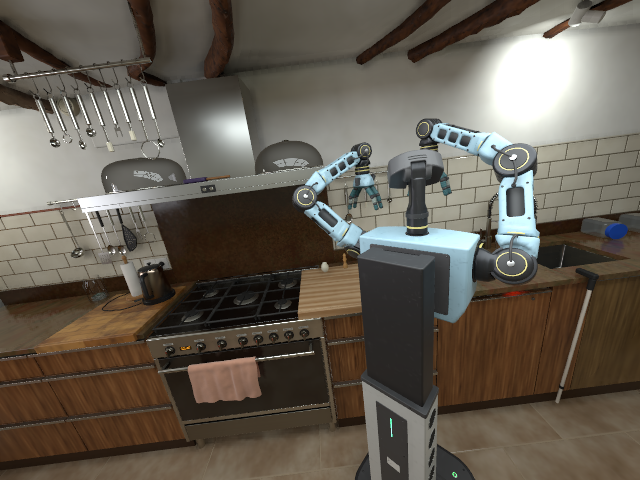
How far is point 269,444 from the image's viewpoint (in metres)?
1.46

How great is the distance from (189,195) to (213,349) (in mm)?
793

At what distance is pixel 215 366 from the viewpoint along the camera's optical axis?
1173 mm

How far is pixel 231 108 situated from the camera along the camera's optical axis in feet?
4.11

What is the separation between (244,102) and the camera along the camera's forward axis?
1278 millimetres

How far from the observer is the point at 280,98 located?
1.46m

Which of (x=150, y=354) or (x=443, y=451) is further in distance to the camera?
(x=150, y=354)

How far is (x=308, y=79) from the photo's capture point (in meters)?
1.44

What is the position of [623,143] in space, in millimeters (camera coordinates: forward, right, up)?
(1605, 2071, 658)

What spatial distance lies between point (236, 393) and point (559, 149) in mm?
2530

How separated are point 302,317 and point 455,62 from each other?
5.764 ft

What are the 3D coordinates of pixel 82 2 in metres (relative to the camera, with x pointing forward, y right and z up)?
(0.806, -0.814, 0.814)

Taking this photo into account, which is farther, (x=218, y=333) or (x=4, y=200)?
(x=4, y=200)

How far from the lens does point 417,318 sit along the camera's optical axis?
0.59 meters

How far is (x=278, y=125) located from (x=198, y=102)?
460 millimetres

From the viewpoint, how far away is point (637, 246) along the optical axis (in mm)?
1429

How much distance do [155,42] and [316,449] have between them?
2257 millimetres

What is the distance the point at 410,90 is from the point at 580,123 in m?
1.18

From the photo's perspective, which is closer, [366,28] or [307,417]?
[366,28]

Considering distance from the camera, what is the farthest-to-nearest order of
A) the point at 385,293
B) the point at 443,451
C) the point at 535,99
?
the point at 535,99 > the point at 443,451 > the point at 385,293

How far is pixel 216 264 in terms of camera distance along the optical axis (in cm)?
173.9

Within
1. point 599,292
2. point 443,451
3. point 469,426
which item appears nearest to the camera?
point 443,451

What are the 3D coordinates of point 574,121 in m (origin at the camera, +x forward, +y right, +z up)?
(1.560, 1.689, 0.786)
